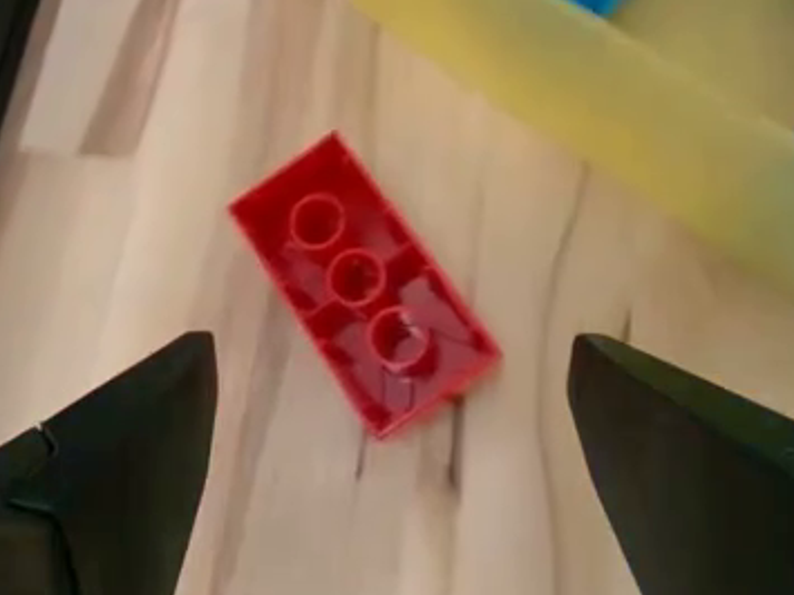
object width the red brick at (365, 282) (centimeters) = 3.0
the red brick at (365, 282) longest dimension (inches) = 2.5
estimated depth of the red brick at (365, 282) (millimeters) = 155
